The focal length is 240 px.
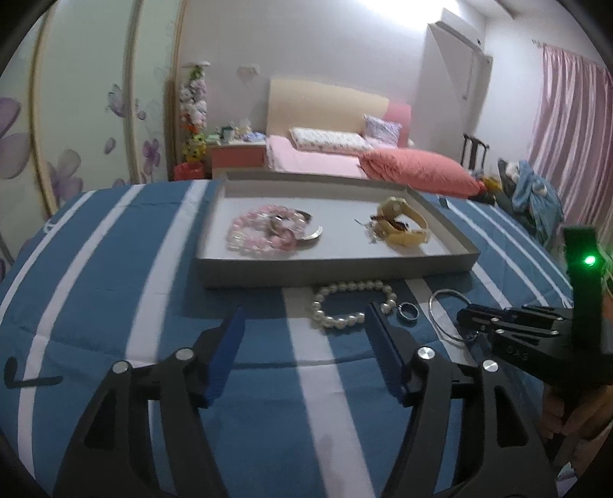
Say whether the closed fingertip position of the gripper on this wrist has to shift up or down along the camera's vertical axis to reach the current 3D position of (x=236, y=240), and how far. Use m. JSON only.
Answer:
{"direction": "up", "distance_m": 0.045}

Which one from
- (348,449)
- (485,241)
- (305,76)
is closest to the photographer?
(348,449)

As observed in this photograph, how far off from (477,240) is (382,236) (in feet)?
0.721

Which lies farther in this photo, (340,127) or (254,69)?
(340,127)

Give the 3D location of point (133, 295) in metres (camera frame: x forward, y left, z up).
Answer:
(0.171, 0.159, -0.042)

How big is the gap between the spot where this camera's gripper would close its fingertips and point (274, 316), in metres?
0.062

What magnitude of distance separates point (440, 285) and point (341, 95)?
220.1 centimetres

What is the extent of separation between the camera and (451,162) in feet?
4.141

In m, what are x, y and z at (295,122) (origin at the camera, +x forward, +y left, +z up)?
(1.927, 0.100, 1.160)

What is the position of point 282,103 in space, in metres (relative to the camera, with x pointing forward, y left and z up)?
(1.803, 0.207, 1.309)

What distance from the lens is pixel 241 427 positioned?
0.110 m

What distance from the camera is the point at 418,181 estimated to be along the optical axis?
1159mm

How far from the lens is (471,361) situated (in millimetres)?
159

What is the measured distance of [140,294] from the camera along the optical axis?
0.571 feet

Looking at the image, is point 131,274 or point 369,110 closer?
point 131,274

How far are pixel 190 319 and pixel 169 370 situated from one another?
117mm

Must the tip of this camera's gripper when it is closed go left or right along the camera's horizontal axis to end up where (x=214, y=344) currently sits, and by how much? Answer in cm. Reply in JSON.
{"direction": "left", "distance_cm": 3.5}

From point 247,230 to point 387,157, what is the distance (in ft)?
4.017

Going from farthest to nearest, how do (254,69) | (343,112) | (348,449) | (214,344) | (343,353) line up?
(343,112) → (254,69) → (343,353) → (348,449) → (214,344)

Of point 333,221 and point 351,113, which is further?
point 351,113

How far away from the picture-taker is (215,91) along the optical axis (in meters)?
1.643

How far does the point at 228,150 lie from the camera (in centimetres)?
170.5

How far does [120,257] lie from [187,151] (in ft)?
6.398

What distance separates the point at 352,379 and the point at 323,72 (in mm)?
2359

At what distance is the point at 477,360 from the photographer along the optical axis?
15.9cm

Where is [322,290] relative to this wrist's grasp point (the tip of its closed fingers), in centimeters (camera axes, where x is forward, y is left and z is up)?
(7.6, -1.5, -0.1)

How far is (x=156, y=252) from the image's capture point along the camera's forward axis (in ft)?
0.725
